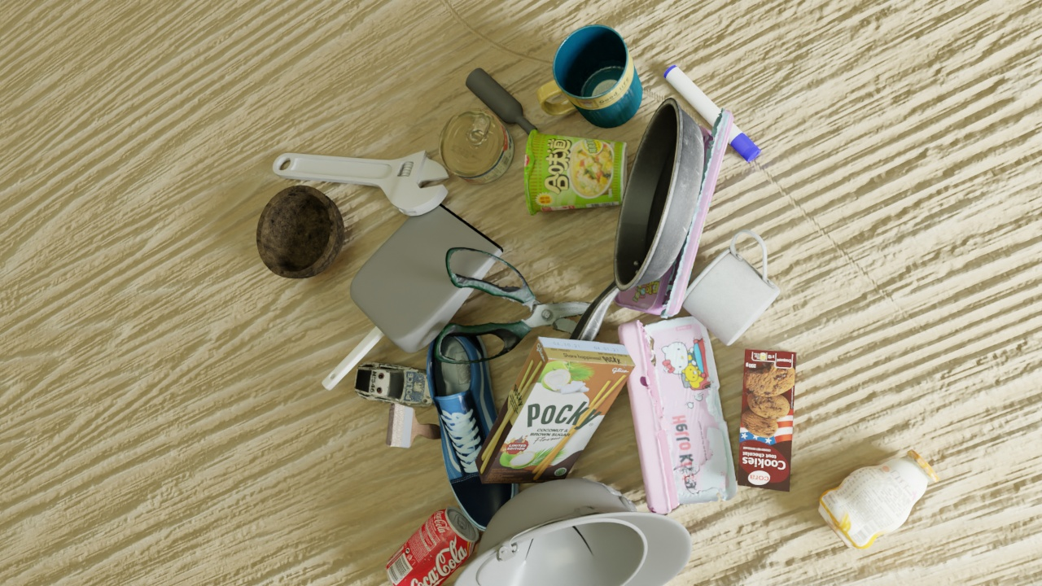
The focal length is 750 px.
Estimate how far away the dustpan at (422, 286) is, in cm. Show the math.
Edges: (467, 222), (325, 388)
Real size parallel to the image plane ~ 26.1 cm
Size in the image = sqrt((467 - 325)**2 + (388 - 222)**2) = 218 px
Depth = focal length * real size / size in the image = 750 * 26.1 / 218 = 89.8 cm
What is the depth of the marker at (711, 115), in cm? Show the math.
Edges: (666, 69), (756, 159)
Real size parallel to the image plane ~ 14.3 cm
Size in the image = sqrt((756 - 666)**2 + (159 - 69)**2) = 127 px
Depth = focal length * real size / size in the image = 750 * 14.3 / 127 = 84.4 cm
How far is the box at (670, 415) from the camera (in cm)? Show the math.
Edges: (661, 320), (694, 503)
Real size parallel to the image plane ~ 19.7 cm
Size in the image = sqrt((694 - 661)**2 + (503 - 320)**2) = 186 px
Depth = focal length * real size / size in the image = 750 * 19.7 / 186 = 79.4 cm
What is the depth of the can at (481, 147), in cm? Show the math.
Edges: (439, 147), (514, 147)
Real size parallel to the image plane ~ 9.3 cm
Size in the image = 514 - 439 = 75 px
Depth = focal length * real size / size in the image = 750 * 9.3 / 75 = 93.0 cm
